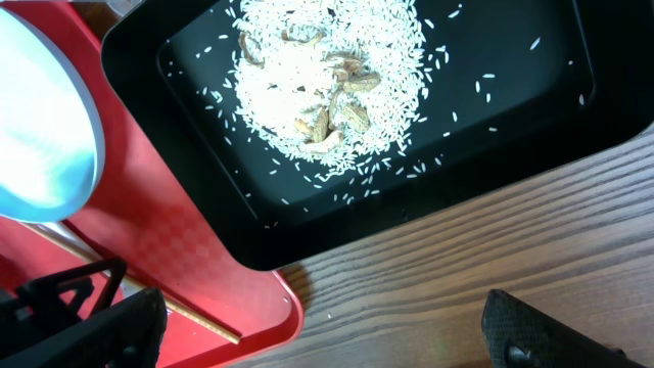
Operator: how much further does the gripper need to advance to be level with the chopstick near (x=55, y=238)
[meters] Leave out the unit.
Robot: 0.190
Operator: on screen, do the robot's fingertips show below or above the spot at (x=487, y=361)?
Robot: above
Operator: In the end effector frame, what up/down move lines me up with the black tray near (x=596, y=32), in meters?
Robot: up by 0.072
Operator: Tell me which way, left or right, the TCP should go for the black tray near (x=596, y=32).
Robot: right
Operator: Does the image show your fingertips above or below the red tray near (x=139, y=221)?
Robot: below
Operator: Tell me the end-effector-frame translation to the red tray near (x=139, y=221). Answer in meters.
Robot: left by 0.169, then down by 0.085, then forward by 0.186
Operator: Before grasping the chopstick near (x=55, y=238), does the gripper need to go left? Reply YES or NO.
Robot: YES
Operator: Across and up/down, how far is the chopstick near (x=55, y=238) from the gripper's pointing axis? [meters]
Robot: left by 0.258, then down by 0.108
